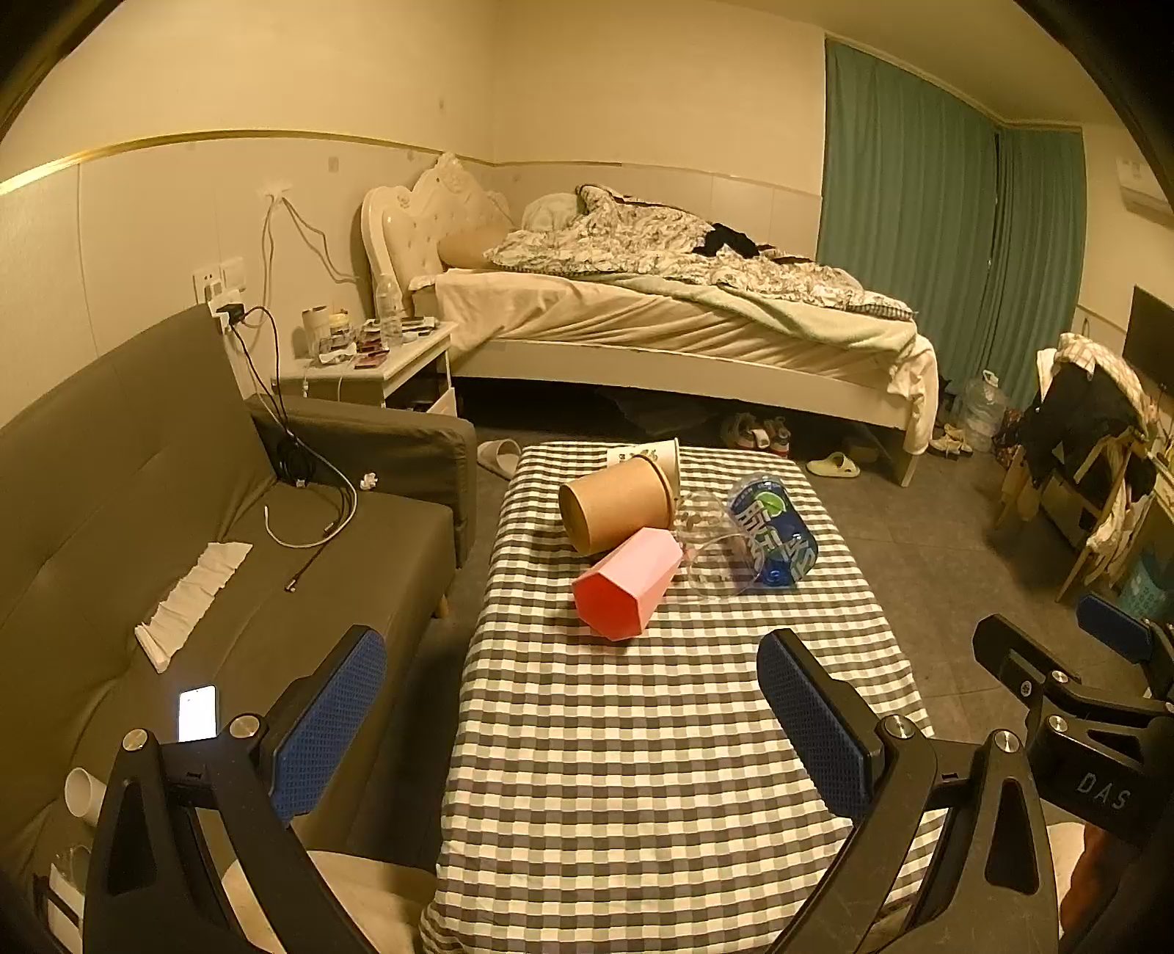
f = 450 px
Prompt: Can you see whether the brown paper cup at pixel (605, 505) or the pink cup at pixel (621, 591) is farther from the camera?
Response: Of the brown paper cup at pixel (605, 505) and the pink cup at pixel (621, 591), the more remote from the camera is the brown paper cup.

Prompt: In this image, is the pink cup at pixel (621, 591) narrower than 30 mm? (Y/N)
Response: N

